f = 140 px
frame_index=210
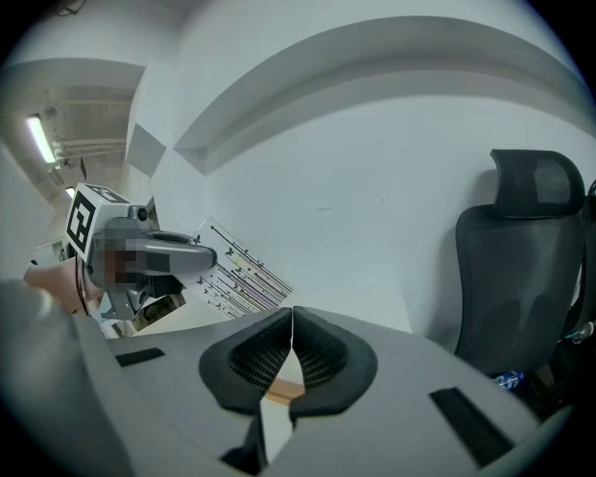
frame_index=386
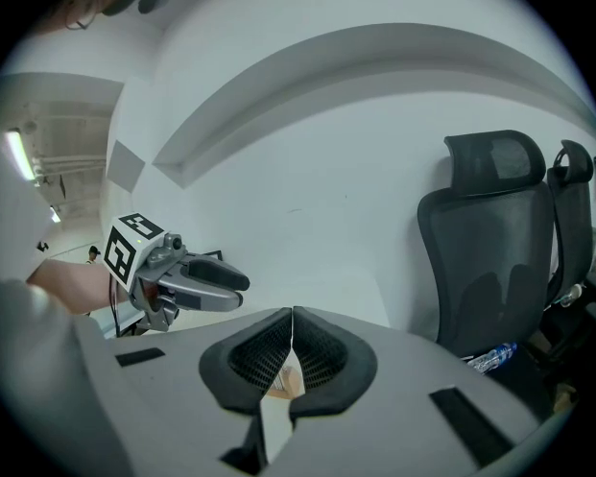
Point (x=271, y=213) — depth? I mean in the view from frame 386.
Estimated at 50.7 centimeters.
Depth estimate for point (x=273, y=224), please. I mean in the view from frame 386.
It's 51.5 centimeters away.
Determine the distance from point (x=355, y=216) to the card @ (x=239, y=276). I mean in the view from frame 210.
The distance is about 35.9 centimeters.
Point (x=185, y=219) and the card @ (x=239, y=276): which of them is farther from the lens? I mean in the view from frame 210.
Point (x=185, y=219) is further.
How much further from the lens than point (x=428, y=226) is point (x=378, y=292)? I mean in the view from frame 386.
8.0 centimeters more distance.
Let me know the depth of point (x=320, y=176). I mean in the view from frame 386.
Point (x=320, y=176) sits about 42.2 centimeters away.
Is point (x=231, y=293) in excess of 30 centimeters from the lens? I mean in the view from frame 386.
No.
